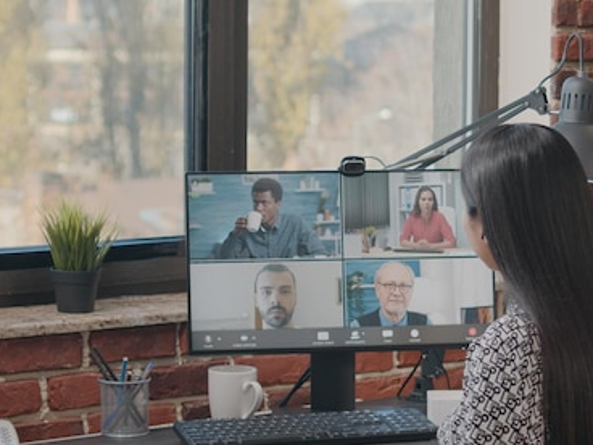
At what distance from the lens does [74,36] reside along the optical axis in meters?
2.85

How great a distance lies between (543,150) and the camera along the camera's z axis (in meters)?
2.03

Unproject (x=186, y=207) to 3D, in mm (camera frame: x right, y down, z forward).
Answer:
(-193, -27, 2599)

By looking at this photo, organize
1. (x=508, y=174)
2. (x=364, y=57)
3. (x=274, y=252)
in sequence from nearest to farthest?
(x=508, y=174)
(x=274, y=252)
(x=364, y=57)

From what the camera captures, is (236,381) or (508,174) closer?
(508,174)

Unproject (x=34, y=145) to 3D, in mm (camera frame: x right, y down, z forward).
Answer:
(-499, -146, 2827)

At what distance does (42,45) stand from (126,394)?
0.69m

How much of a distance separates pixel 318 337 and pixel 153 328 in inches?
13.2

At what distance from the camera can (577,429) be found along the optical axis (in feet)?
6.44

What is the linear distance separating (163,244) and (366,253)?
1.64ft

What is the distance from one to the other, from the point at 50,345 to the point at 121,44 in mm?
625

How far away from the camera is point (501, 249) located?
2026 mm

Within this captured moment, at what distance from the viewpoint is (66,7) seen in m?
2.83

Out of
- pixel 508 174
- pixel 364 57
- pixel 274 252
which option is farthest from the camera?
pixel 364 57

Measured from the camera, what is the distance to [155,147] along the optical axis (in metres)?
2.97

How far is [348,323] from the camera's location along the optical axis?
8.71 ft

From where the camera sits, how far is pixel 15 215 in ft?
9.23

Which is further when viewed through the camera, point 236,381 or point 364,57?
point 364,57

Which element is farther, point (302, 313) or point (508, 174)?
point (302, 313)

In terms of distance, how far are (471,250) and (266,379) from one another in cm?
51

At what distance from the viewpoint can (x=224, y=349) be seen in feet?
8.61

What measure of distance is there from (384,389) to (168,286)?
49cm

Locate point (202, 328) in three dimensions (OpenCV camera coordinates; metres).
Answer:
(-0.17, 0.19, 2.62)
